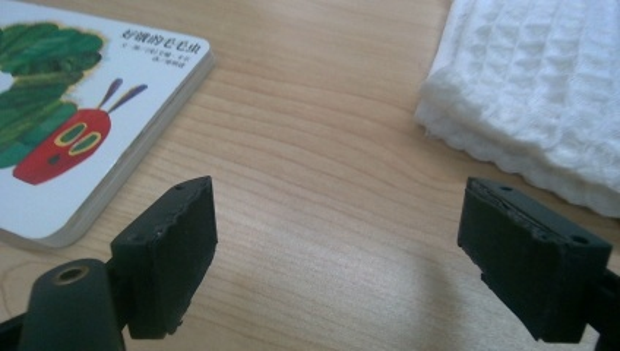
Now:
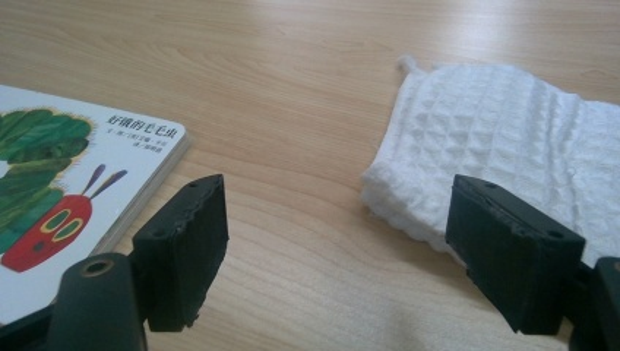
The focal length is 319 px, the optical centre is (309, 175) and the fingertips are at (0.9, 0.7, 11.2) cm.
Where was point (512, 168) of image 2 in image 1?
[607, 74]
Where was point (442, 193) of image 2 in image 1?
[516, 105]
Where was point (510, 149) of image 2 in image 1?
[603, 55]
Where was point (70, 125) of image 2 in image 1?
[80, 38]
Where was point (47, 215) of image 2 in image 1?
[61, 128]
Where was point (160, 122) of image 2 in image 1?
[180, 37]
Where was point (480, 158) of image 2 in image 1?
[561, 67]
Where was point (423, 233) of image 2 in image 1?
[491, 150]
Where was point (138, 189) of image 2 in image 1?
[160, 105]
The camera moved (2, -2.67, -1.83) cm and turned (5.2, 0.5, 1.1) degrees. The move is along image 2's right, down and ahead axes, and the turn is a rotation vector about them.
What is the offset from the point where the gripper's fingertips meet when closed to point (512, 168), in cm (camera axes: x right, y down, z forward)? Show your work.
Same point in image 1: (607, 74)
Lens distortion: small
Without the rotation = (607, 74) rotated by (-5.2, -0.5, -1.1) degrees = (593, 100)
Parallax in x = 593 − 512 = 81 px
Pixels from centre = 593 − 309 = 284 px
Depth = (focal length × move right − pixels from centre × move ahead) ÷ parallax = (319 × 2 − 284 × (-1.83)) ÷ 81 = (638 − (-519.72)) ÷ 81 = 1157.72 ÷ 81 = 14.3 cm
Right of the camera = (x − centre x) × depth ÷ focal length = (512 − 309) × 14.3 ÷ 319 = 9.1 cm
Down from the camera = (y − centre y) × depth ÷ focal length = (168 − 175) × 14.3 ÷ 319 = -0.3 cm
Offset = (right, down, depth) − fingertips = (9.1, -0.3, 14.3) − (0.9, 0.7, 11.2) = (8.2, -1.0, 3.1) cm
Between the fingers? no
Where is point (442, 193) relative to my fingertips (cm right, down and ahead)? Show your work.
Same point in image 1: (516, 105)
Lens distortion: small
Without the rotation = (516, 105) rotated by (-5.2, -0.5, -1.1) degrees = (508, 131)
Parallax in x = 508 − 442 = 66 px
Pixels from centre = 508 − 309 = 199 px
Depth = (focal length × move right − pixels from centre × move ahead) ÷ parallax = (319 × 2 − 199 × (-1.83)) ÷ 66 = (638 − (-364.17)) ÷ 66 = 1002.17 ÷ 66 = 15.2 cm
Right of the camera = (x − centre x) × depth ÷ focal length = (442 − 309) × 15.2 ÷ 319 = 6.3 cm
Down from the camera = (y − centre y) × depth ÷ focal length = (193 − 175) × 15.2 ÷ 319 = 0.9 cm
Offset = (right, down, depth) − fingertips = (6.3, 0.9, 15.2) − (0.9, 0.7, 11.2) = (5.4, 0.2, 4.0) cm
Between the fingers? no
